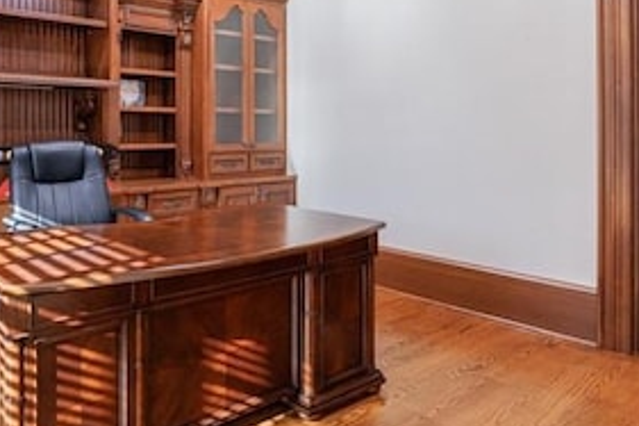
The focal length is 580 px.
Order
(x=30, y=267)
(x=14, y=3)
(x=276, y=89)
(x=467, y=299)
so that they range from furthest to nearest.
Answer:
(x=276, y=89) > (x=467, y=299) > (x=14, y=3) > (x=30, y=267)

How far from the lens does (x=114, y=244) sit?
2089 mm

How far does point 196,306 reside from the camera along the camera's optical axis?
2.12 metres

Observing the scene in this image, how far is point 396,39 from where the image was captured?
4.29 m

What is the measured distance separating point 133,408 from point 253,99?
318 centimetres

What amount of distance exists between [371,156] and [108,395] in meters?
3.08

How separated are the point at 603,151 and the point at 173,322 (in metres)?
2.55

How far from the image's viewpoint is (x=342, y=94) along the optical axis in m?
4.66

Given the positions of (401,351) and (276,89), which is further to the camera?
(276,89)

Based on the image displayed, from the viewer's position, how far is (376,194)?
15.0ft

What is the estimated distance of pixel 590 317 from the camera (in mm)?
3708

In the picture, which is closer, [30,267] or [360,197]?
[30,267]

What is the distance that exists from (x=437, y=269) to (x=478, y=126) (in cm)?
98

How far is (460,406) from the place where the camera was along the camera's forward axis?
2842 millimetres

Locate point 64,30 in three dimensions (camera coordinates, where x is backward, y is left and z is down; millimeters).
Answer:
(-3579, 1725, -1229)

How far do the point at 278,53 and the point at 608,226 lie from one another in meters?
2.62

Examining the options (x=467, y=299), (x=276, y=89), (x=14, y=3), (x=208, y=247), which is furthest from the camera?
(x=276, y=89)

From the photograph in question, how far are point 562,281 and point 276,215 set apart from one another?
181cm

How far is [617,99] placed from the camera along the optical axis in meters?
3.44

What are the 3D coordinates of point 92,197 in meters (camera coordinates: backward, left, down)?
(-2.89, 1.19, -0.08)

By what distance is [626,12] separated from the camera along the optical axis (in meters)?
3.35

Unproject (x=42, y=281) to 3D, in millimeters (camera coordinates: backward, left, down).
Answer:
(-1580, 794, 199)
